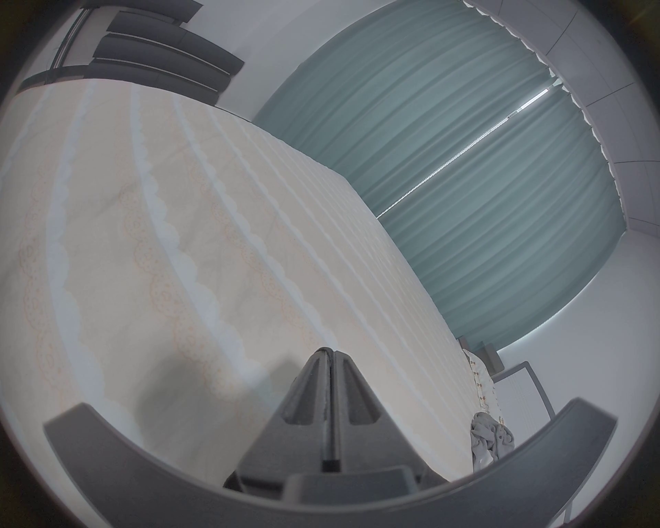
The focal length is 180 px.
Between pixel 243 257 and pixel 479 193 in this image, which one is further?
pixel 479 193

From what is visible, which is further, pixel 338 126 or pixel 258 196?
pixel 338 126

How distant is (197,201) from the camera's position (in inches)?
5.19

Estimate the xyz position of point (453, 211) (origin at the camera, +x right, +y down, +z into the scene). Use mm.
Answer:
(914, -378, 1112)

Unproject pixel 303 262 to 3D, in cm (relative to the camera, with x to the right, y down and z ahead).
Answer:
(-3.0, -0.1, 20.6)

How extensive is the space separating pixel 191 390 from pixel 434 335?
0.658m

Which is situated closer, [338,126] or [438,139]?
[438,139]

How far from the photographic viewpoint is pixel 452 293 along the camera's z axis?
1257mm

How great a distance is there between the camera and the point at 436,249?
4.031ft

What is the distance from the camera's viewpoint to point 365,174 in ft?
4.191

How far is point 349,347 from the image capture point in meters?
0.179

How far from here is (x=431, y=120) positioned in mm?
975

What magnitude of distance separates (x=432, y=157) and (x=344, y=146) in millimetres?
680

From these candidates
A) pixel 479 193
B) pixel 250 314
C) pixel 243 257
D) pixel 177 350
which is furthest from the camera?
pixel 479 193

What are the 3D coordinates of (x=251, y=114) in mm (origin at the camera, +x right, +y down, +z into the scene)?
(-816, -1573, 1441)

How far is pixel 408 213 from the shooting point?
124.3cm

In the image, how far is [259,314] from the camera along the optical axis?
0.124 metres

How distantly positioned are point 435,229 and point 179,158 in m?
1.431

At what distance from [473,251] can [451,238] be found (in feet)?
0.709

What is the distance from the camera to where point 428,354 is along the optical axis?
375mm

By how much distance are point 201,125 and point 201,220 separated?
0.211m

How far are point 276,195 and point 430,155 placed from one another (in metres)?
1.335

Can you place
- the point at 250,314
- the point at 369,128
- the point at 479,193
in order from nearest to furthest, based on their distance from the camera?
the point at 250,314 → the point at 479,193 → the point at 369,128
